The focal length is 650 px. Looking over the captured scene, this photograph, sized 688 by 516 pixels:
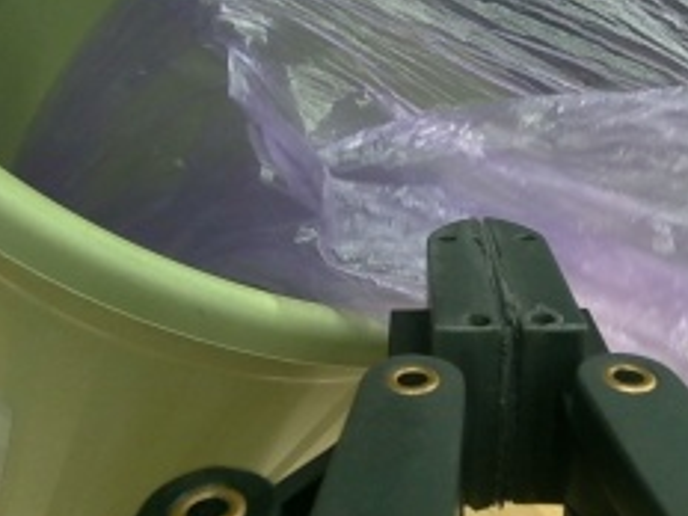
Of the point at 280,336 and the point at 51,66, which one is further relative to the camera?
the point at 51,66

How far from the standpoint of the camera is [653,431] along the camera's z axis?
0.059m

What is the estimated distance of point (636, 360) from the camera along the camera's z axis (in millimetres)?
70

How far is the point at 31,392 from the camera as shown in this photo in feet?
0.538

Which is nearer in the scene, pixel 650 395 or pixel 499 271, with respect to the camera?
pixel 650 395

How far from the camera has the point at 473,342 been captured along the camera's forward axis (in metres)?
0.077

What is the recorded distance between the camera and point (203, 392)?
0.152 metres

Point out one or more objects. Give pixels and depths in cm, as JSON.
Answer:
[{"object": "bucket", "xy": [99, 357], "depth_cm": 14.8}]

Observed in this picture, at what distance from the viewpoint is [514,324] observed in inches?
3.09

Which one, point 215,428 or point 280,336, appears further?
point 215,428

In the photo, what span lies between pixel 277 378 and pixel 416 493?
89mm

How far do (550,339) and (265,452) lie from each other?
11.7 centimetres

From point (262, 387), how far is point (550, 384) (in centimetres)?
8.3

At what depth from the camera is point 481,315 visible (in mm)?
80

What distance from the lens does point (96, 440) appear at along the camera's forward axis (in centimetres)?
17.0

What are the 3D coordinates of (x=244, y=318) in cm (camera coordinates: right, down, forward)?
(-1.7, 1.1, 12.1)

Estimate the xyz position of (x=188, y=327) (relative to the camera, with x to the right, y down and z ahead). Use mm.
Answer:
(-27, 12, 120)

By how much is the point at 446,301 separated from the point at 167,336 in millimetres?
74
